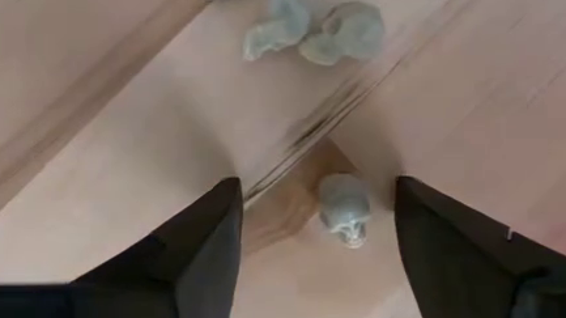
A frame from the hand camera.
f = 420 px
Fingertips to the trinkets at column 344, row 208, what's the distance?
8 millimetres.
